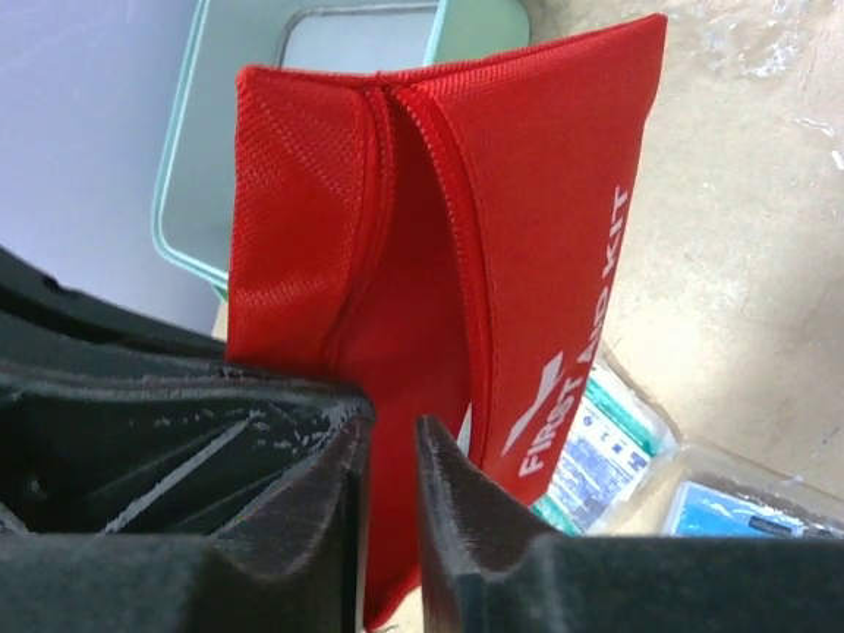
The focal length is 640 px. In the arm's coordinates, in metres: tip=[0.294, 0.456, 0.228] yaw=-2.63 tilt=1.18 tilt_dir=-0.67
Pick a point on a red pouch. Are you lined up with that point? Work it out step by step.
Red pouch: pixel (435, 179)
Spot straight below the gripper: (693, 436)
Offset right in the picture ≈ 0.026 m, after correcting for the viewing angle (in raw pixels, the point is left of the landing spot)
Offset up in the picture ≈ 0.048 m
Picture right, in the arm's axes = (cos(yaw), sin(yaw)) = (cos(-2.63), sin(-2.63)) = (-0.872, -0.490)
Picture up, in the arm's axes = (-sin(yaw), cos(yaw)) = (0.490, -0.872)
Move = offset right * picture right + offset up * picture up = 0.026 * (-0.872, -0.490) + 0.048 * (0.490, -0.872) = (0.001, -0.055) m
New position = tip + move = (0.294, 0.456) + (0.001, -0.055) = (0.295, 0.401) m
Distance to move = sqrt(0.001^2 + (-0.055)^2) = 0.055 m
Lined up (within 0.02 m)? 0.055 >= 0.02, so no
